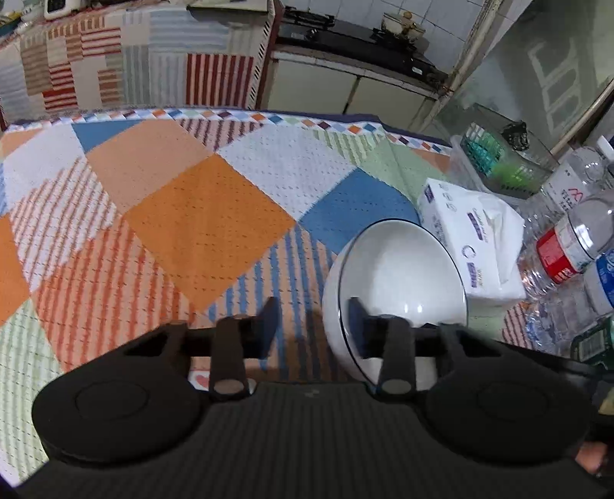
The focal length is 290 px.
For this image, determine the depth of the covered counter at x=127, y=61. Measure in centimeters. Digits only.
Answer:
75.1
What's the camera's distance to the white bowl at x=403, y=276 in centimeters? Digits only.
Answer:
20.3
Let me know the depth of the spot at pixel x=479, y=270. Measure in centimeters. Digits only.
Answer:
21.8
Depth estimate for the spot at pixel x=464, y=272, please. Measure in centimeters. Digits only.
Answer:
21.6
For the log: distance between the white bowl at x=403, y=276 and the patchwork tablecloth at x=200, y=215 in centimeters? Digits only.
Answer:
18.0
